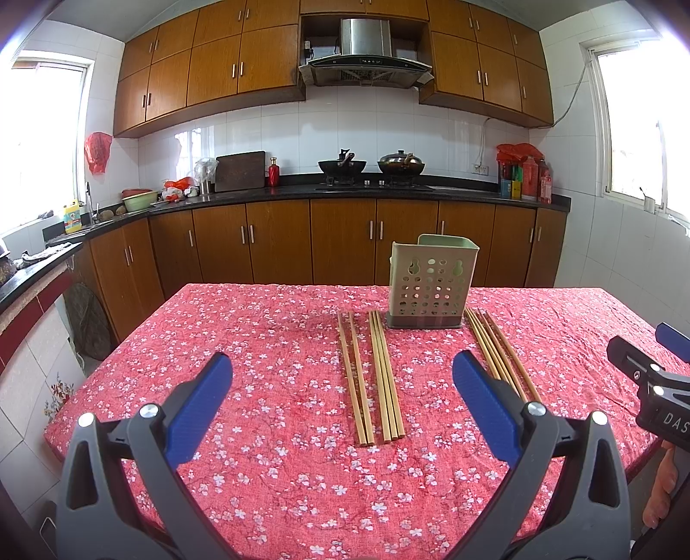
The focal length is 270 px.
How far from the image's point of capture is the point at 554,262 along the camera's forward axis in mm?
1609

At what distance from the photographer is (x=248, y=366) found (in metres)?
0.331

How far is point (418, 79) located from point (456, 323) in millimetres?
1819

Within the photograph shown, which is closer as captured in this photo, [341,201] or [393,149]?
[341,201]

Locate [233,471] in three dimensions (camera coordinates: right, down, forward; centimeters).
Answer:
(-10.4, 17.8, 18.5)

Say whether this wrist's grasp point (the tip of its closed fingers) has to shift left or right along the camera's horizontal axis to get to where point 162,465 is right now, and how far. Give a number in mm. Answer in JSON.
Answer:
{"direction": "left", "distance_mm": 46}

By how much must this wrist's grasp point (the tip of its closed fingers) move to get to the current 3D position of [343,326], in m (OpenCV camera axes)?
(0.000, 0.039, 0.302)

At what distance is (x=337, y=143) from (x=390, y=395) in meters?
1.920

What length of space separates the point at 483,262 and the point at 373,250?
2.510ft

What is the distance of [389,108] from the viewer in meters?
1.701

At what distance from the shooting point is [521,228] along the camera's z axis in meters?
1.503

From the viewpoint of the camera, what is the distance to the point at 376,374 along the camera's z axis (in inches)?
12.74

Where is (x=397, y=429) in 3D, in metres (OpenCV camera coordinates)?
(0.055, 0.152, 0.237)

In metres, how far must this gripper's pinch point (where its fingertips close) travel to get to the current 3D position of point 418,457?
0.171

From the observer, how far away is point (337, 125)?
1.749 meters

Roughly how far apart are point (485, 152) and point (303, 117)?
4.970 feet

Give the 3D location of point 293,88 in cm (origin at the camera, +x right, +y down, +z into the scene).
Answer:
(-33.2, -125.4, 137.1)

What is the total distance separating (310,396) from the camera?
28.8 centimetres

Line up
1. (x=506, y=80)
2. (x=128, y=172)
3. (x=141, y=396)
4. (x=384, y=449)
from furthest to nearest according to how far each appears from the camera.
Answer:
1. (x=128, y=172)
2. (x=506, y=80)
3. (x=141, y=396)
4. (x=384, y=449)

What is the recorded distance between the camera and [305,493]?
17.3cm

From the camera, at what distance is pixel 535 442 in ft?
0.161

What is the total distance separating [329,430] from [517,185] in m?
2.219

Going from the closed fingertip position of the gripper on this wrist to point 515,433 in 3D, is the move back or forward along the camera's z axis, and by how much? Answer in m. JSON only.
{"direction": "back", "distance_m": 0.073}

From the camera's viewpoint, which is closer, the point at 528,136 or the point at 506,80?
the point at 506,80

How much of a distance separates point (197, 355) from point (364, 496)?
30.0 centimetres

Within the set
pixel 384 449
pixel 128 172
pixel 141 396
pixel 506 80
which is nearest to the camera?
pixel 384 449
